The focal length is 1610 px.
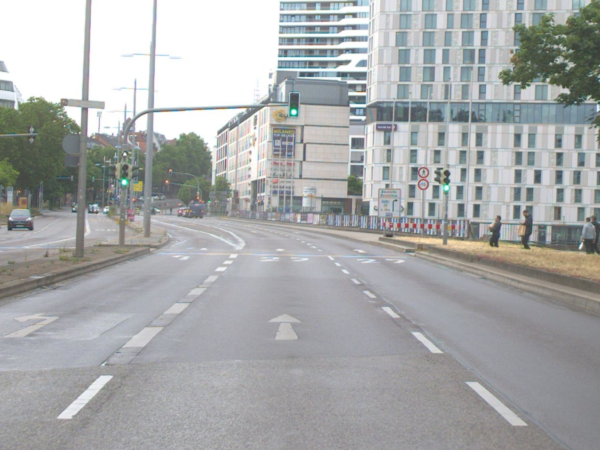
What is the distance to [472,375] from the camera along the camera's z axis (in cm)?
1564

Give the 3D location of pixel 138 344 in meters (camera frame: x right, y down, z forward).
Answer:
(-1.83, 1.34, 18.23)

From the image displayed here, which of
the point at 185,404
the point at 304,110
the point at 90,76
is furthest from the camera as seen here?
the point at 304,110

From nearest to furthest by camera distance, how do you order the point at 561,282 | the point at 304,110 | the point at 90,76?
the point at 561,282 → the point at 90,76 → the point at 304,110

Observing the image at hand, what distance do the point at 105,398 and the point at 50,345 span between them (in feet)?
16.6

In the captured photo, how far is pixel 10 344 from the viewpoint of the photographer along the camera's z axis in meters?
18.2

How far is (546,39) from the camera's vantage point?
43054mm

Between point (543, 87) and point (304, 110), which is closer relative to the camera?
point (543, 87)

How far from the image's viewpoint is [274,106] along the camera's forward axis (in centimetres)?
6162

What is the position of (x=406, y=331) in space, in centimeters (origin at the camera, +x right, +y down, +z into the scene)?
(139, 138, 2105)

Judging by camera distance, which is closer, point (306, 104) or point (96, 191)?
point (96, 191)

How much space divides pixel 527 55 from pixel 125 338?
90.8 feet

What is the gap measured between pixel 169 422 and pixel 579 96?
113 ft

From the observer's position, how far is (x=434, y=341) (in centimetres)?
1953

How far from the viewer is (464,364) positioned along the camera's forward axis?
1666 centimetres

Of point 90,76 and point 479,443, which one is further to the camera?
point 90,76

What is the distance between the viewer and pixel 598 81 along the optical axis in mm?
43316

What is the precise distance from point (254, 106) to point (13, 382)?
1874 inches

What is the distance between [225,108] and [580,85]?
2002 centimetres

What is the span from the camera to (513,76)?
44716mm

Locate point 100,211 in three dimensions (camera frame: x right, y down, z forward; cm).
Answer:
(-554, -38, 4488)

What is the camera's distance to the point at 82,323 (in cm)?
2133

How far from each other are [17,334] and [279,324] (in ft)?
12.5
